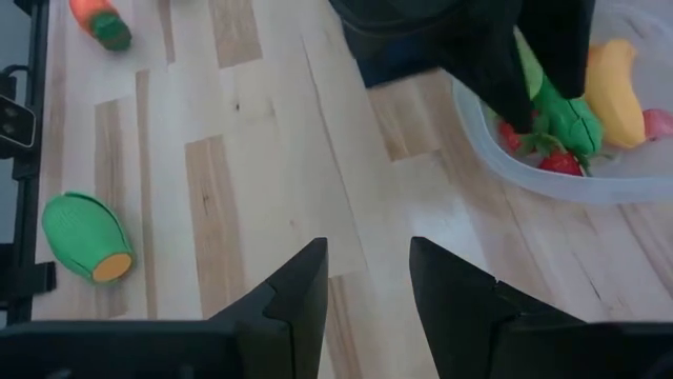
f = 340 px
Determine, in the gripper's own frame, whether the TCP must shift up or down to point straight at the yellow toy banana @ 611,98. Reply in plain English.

In the gripper frame, the vertical direction toward the yellow toy banana @ 611,98 is up.

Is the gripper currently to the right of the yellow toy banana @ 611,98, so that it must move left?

No.

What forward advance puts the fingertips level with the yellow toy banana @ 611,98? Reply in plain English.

The along-axis distance from the fingertips to the yellow toy banana @ 611,98 works out to 170 mm.

